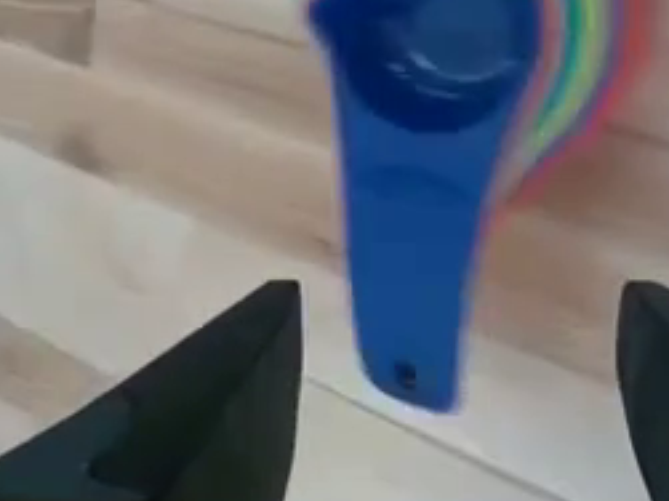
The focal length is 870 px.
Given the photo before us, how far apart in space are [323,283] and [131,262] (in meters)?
0.10

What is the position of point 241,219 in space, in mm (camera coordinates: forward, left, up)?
(331, 34, 12)

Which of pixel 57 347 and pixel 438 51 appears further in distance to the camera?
pixel 57 347

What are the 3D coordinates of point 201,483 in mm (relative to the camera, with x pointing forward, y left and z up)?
(71, 10, -18)

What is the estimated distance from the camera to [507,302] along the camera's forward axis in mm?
278

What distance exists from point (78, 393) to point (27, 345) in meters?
0.04

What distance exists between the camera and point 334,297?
1.036 feet

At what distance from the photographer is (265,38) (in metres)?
0.30

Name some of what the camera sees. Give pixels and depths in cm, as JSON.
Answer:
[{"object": "blue handle", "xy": [414, 302], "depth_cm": 21.4}]

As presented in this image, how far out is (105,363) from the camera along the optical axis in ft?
1.30

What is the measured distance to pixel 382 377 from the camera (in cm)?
22.5

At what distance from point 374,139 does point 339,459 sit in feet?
0.55

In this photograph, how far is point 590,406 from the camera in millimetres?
271

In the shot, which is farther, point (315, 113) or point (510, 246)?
point (315, 113)

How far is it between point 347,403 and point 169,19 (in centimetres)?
15.7

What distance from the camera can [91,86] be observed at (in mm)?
358

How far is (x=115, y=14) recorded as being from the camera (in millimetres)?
340

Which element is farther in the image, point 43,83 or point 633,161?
point 43,83
